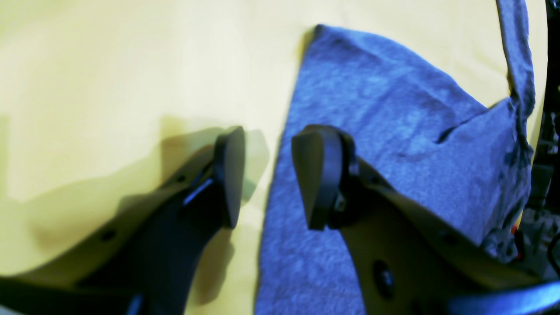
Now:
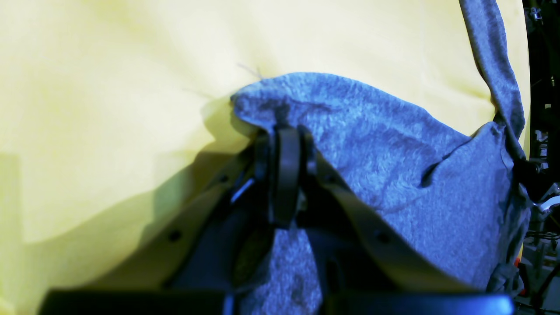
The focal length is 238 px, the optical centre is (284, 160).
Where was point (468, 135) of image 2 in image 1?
[486, 106]
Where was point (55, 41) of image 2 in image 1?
[221, 22]
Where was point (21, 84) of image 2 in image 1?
[205, 50]
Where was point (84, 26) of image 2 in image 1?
[236, 11]
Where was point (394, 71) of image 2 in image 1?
[428, 47]
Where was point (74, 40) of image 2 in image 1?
[231, 21]
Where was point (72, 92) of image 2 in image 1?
[229, 56]
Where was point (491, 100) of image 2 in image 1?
[507, 76]
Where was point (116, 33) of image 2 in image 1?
[252, 16]
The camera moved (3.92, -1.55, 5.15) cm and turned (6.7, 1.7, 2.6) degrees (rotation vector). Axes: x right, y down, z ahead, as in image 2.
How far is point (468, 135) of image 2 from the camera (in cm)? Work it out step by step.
Match in image 1: (486, 106)
Lens distortion: small
Without the rotation = (486, 106) rotated by (-6.7, -1.7, -2.6) degrees = (468, 127)
Parallax in y = 127 − 135 = -8 px, too small to triangulate
Estimated depth ≈ 28.4 cm
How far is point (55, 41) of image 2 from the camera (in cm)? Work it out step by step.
Match in image 1: (221, 22)
Lens distortion: too large to triangulate
Estimated depth ≈ 8.0 cm
